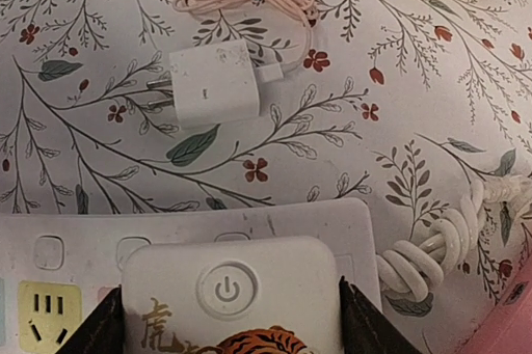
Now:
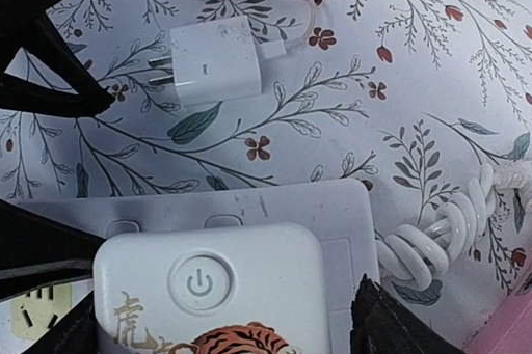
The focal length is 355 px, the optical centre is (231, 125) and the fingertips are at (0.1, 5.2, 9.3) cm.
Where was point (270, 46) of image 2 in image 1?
[268, 69]
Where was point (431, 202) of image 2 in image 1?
[422, 219]
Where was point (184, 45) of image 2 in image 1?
[184, 69]
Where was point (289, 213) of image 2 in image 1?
[295, 231]
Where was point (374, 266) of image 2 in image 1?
[375, 280]
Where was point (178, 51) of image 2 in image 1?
[177, 75]
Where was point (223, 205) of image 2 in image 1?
[233, 223]
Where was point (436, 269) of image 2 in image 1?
[432, 282]
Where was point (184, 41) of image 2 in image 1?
[183, 64]
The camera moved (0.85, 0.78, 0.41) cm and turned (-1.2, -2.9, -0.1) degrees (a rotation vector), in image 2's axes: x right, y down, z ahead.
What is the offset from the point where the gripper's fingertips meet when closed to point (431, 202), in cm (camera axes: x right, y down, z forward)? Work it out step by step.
Same point in image 1: (422, 219)
Lens distortion: noticeable, but triangulation still works here
Without the rotation = (422, 219) rotated by (1.2, 2.9, 0.1) degrees = (445, 214)
Parallax in x = 445 - 431 = 14 px
Pixels from centre = 445 - 231 = 214 px
Depth = (focal length × move right - pixels from centre × move ahead) / parallax = (355 × 0.85 - 214 × 0.41) / 14 = (301.75 - 87.74) / 14 = 214.01 / 14 = 15.3 cm
Right of the camera ≈ 9.9 cm
Down from the camera ≈ 3.8 cm
From the fingertips = (right, down, depth) - fingertips = (9.9, 3.8, 15.3) - (0.1, 5.2, 9.3) = (9.8, -1.4, 6.0) cm
If I closed now, would that point be between the fingertips? no
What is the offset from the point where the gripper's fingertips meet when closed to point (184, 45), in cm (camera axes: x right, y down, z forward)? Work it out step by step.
Same point in image 1: (184, 69)
Lens distortion: small
Without the rotation = (184, 69) rotated by (1.2, 2.9, 0.1) degrees = (202, 62)
Parallax in x = 202 - 184 = 18 px
Pixels from centre = 202 - 231 = -29 px
Depth = (focal length × move right - pixels from centre × move ahead) / parallax = (355 × 0.85 - (-29) × 0.41) / 18 = (301.75 - (-11.89)) / 18 = 313.64 / 18 = 17.4 cm
Right of the camera = (x - centre x) × depth / focal length = (184 - 231) × 17.4 / 355 = -2.3 cm
Down from the camera = (y - centre y) × depth / focal length = (45 - 125) × 17.4 / 355 = -3.9 cm
From the fingertips = (right, down, depth) - fingertips = (-2.3, -3.9, 17.4) - (0.1, 5.2, 9.3) = (-2.4, -9.1, 8.1) cm
If I closed now, would that point be between the fingertips? no
